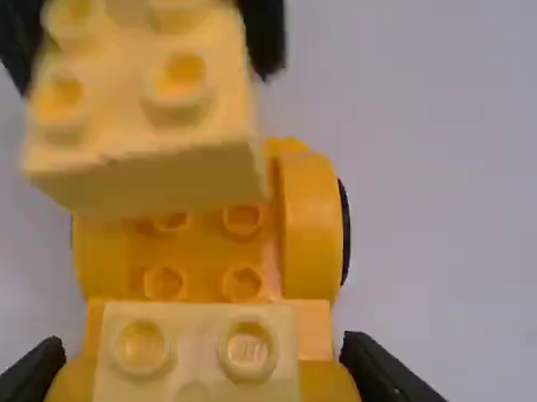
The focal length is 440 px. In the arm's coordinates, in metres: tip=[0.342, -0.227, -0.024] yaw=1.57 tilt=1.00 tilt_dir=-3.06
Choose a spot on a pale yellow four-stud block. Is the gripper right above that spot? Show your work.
Pale yellow four-stud block: at (194, 387)
Going straight down, the gripper lands at: (205, 359)
Gap right in the picture ~ 0.001 m
Gap up in the picture ~ -0.009 m
Picture right, in the arm's axes = (cos(yaw), sin(yaw)) = (cos(1.57), sin(1.57)) = (0.001, 1.000)
Picture up, in the arm's axes = (-sin(yaw), cos(yaw)) = (-1.000, 0.001)
Move = gap right * picture right + gap up * picture up = 0.001 * (0.001, 1.000) + (-0.009) * (-1.000, 0.001) = (0.009, 0.001) m
Goal = tip + move = (0.342, -0.227) + (0.009, 0.001) = (0.351, -0.226) m
Length of the move = sqrt(0.009**2 + 0.001**2) = 0.009 m
Lined up (within 0.02 m)? 0.009 < 0.02, so yes
